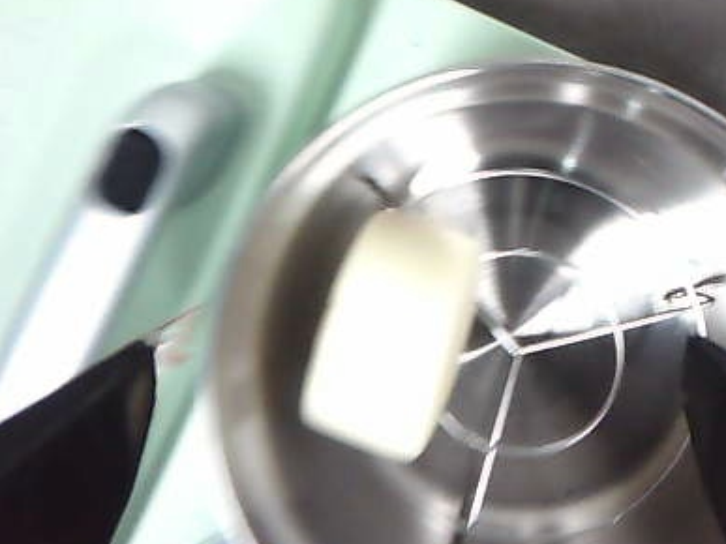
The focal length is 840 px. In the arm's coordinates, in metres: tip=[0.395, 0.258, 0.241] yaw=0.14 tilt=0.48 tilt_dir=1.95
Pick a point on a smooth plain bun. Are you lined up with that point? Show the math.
Smooth plain bun: at (389, 332)
Going straight down, the gripper lands at: (462, 316)
Gap right in the picture ≈ -0.018 m
Gap up in the picture ≈ -0.005 m
Picture right, in the arm's axes = (cos(yaw), sin(yaw)) = (cos(0.14), sin(0.14)) = (0.990, 0.140)
Picture up, in the arm's axes = (-sin(yaw), cos(yaw)) = (-0.140, 0.990)
Move = gap right × picture right + gap up × picture up = -0.018 × (0.990, 0.140) + (-0.005) × (-0.140, 0.990) = (-0.017, -0.007) m
Target = tip + move = (0.395, 0.258) + (-0.017, -0.007) = (0.378, 0.251) m
Length of the move = √((-0.017)² + (-0.007)²) = 0.018 m
Lined up (within 0.02 m)? 0.018 < 0.02, so yes
